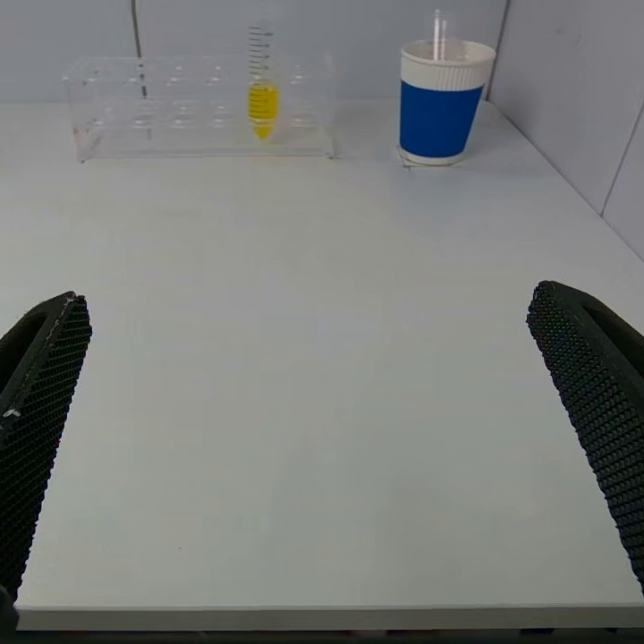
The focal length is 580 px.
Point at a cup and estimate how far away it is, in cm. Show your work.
Position in the image: (444, 83)
Edge pixels: (445, 164), (448, 58)
Apparent size = √((448 − 445)² + (164 − 58)²) = 106 px
Real size ≈ 9.0 cm
Depth = focal length × real size ÷ apparent size = 580 × 9.0 ÷ 106 = 49.2 cm
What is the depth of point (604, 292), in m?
0.370
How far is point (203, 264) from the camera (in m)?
0.397
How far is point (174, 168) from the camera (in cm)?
52.0
